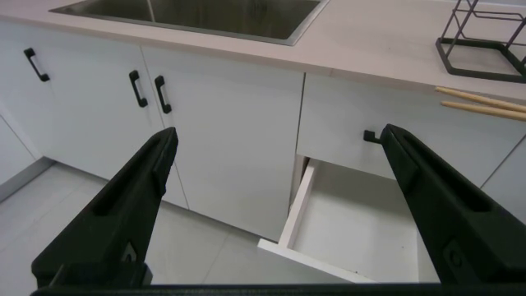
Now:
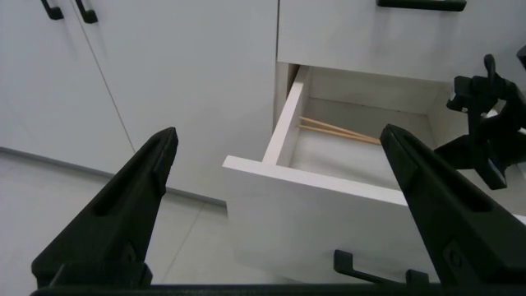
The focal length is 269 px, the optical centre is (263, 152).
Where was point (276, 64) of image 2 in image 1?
[295, 153]
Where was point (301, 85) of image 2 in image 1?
[312, 168]
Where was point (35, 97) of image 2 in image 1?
[113, 144]
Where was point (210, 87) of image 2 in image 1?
[247, 160]
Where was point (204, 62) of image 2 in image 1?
[244, 145]
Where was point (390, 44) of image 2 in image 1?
[375, 157]
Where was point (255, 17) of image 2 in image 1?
[283, 128]
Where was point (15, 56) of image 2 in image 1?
[106, 119]
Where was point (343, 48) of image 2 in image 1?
[343, 153]
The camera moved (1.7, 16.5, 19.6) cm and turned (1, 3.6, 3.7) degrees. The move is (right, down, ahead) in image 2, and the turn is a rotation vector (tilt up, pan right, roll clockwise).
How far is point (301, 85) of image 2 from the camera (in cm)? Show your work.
In image 1: (312, 168)
Lens distortion: small
Corrected for the turn = (312, 168) rotated by (-1, -3.6, -3.7) degrees = (296, 170)
Disparity in y = 170 - 85 = 85 px
Pixels from centre = 170 - 152 = 18 px
Depth = (focal length × move down - pixels from centre × move ahead) / disparity = (269 × 16.5 - 18 × 19.6) / 85 = (4438.5 - 352.8) / 85 = 4085.7 / 85 = 48.1 cm
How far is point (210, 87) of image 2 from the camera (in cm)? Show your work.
In image 1: (247, 160)
Lens distortion: small
Corrected for the turn = (247, 160) rotated by (-1, -3.6, -3.7) degrees = (231, 166)
Disparity in y = 166 - 87 = 79 px
Pixels from centre = 166 - 152 = 14 px
Depth = (focal length × move down - pixels from centre × move ahead) / disparity = (269 × 16.5 - 14 × 19.6) / 79 = (4438.5 - 274.4) / 79 = 4164.1 / 79 = 52.7 cm
